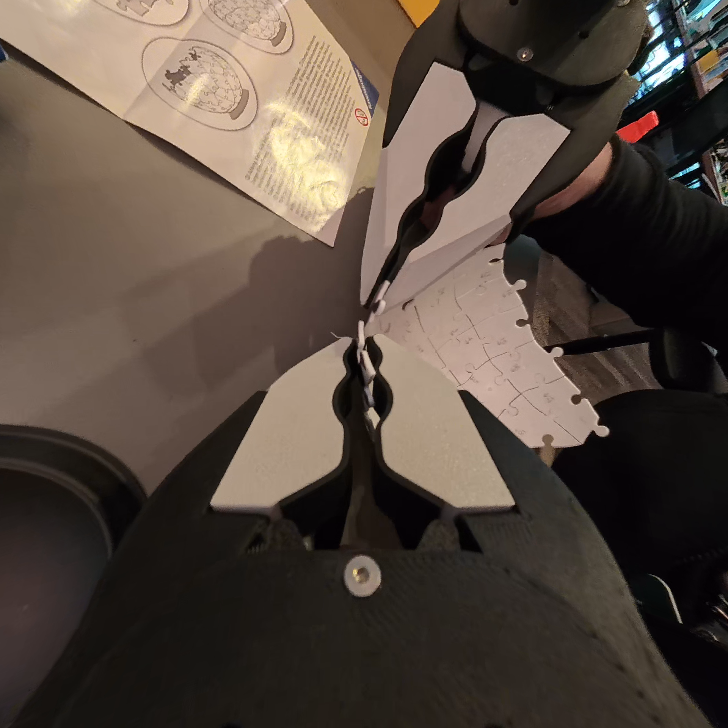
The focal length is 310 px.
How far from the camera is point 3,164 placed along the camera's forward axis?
10.7cm

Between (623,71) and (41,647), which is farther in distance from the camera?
(623,71)

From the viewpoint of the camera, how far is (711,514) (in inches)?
7.57

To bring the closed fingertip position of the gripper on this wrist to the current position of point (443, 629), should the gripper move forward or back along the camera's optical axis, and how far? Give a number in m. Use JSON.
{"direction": "back", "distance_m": 0.099}

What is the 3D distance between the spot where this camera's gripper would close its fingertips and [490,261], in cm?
8.8

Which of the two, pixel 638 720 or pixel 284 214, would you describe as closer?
pixel 638 720

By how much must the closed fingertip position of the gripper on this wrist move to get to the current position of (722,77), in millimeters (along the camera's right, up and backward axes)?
(2939, 2341, -2361)

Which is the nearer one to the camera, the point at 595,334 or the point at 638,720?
the point at 638,720

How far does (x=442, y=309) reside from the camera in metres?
0.176

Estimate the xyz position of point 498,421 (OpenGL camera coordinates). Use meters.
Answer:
(0.037, -0.016, -0.083)

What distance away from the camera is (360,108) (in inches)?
8.42

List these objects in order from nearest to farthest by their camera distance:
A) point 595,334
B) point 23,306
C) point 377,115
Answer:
point 23,306, point 377,115, point 595,334

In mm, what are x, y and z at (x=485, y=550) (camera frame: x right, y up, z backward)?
(22, -34, -56)

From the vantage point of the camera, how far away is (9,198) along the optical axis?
10.6 cm

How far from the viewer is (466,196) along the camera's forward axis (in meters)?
0.121

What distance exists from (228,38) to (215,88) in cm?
3.8

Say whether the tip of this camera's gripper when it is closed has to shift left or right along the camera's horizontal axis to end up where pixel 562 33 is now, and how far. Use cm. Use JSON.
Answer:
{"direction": "right", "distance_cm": 7.6}

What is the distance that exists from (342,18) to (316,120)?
0.355 ft

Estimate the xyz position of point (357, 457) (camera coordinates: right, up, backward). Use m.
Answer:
(-0.003, -0.049, -0.161)

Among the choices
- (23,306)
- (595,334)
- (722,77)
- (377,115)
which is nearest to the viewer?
(23,306)

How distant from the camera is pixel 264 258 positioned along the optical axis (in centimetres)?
15.4

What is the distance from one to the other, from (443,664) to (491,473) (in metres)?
0.037

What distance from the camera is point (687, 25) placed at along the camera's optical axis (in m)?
2.858

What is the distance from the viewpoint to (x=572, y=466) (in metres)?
0.281

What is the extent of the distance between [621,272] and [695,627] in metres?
0.248

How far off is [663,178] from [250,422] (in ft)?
1.027

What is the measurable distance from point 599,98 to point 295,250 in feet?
0.470
